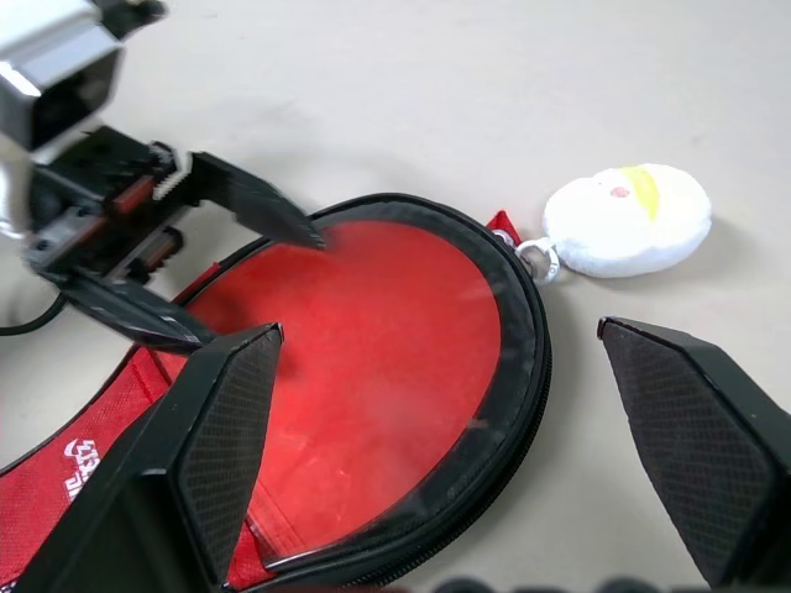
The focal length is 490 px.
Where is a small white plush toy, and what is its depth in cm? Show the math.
Location: (627, 221)
Edge pixels: (619, 168), (634, 274)
Size in the image = sqrt((634 - 619)^2 + (274 - 168)^2) = 107 px
Real size: about 5.0 cm
Depth = focal length * real size / size in the image = 490 * 5.0 / 107 = 22.9 cm
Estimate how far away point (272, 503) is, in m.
0.186
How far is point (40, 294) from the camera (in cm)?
28.8
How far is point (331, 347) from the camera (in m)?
0.220
